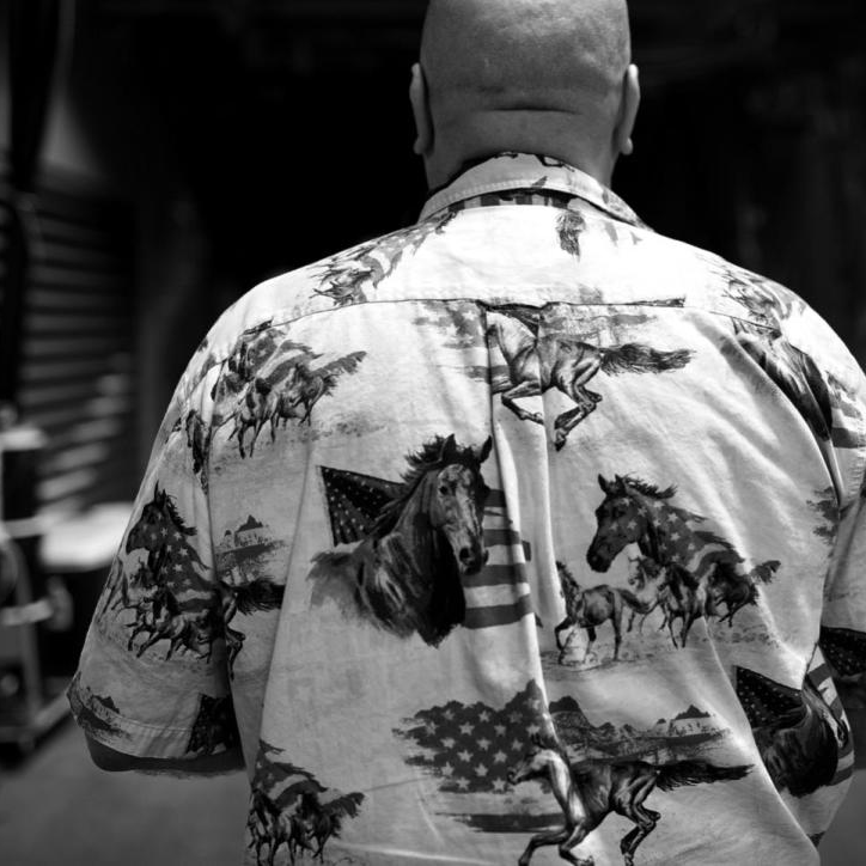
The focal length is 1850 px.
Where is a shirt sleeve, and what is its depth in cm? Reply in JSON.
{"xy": [162, 609], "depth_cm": 138.3}
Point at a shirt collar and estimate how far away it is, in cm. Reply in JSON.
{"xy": [526, 177], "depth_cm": 143.0}
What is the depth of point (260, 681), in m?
1.366
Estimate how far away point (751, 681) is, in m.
1.365
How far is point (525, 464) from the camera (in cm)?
134.0
